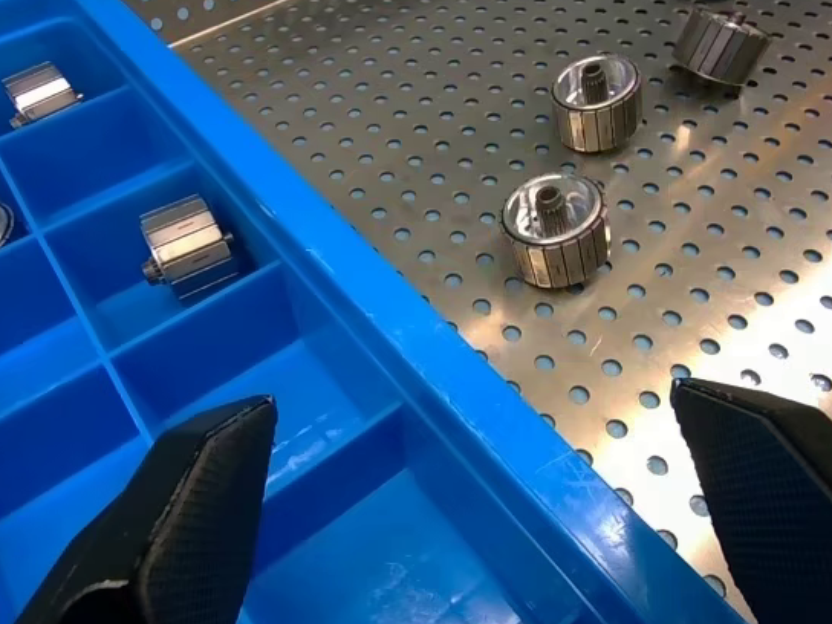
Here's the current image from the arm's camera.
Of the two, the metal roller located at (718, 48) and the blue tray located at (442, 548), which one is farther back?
The metal roller lies farther out.

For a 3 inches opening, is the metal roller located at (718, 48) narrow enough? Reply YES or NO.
YES.

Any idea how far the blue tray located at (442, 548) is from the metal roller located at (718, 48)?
They're about 10.2 inches apart.

